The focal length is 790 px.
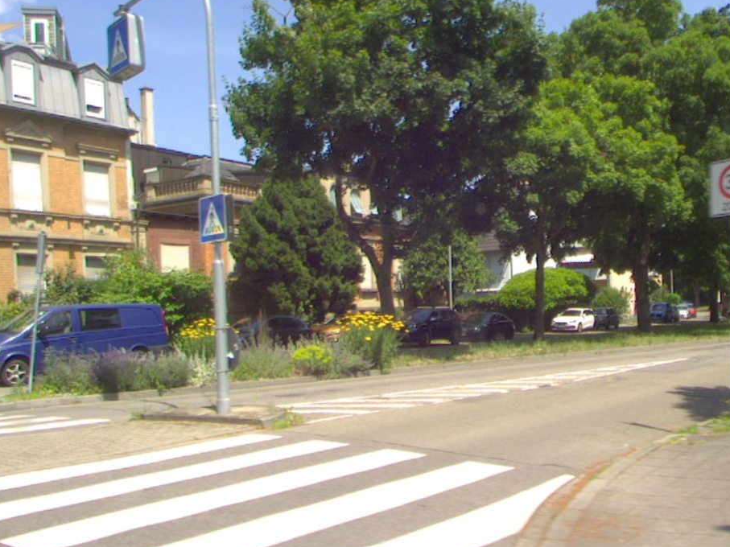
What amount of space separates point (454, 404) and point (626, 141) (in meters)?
14.8

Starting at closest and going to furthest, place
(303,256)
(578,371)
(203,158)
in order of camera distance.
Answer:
(578,371)
(303,256)
(203,158)

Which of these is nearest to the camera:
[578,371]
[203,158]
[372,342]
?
[578,371]

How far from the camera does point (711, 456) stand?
7110mm

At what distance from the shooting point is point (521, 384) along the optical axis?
15195mm

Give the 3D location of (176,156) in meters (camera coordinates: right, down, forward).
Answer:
(-8.61, -5.17, 37.41)

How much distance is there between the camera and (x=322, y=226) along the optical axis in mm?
31438

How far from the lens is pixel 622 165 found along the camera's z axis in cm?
2569

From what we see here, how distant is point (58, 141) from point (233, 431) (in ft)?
67.9

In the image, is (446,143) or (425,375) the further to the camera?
(446,143)

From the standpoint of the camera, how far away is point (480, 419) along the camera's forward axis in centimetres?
1013

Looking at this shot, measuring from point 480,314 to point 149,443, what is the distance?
4274 centimetres

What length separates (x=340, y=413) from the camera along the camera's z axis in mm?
11100

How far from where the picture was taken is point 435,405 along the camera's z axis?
39.3 feet

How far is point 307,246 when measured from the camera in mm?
31227

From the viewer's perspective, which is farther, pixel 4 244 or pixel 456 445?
pixel 4 244

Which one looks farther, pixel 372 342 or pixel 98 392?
pixel 372 342

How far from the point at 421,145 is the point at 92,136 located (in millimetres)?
13265

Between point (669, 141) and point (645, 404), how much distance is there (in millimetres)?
15327

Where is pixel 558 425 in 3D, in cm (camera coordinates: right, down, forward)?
(242, 182, 964)

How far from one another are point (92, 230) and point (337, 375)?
46.1 ft

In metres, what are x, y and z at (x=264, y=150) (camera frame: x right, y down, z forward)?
(-2.62, -3.13, 21.30)

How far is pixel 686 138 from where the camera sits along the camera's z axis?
2928 centimetres
